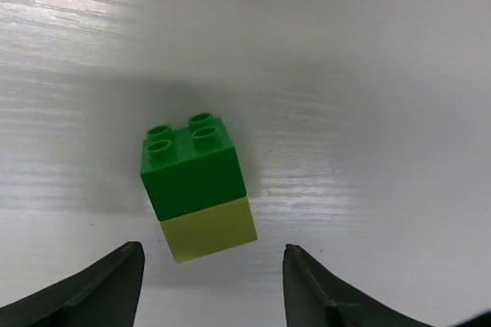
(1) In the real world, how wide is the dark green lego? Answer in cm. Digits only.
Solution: 3.1
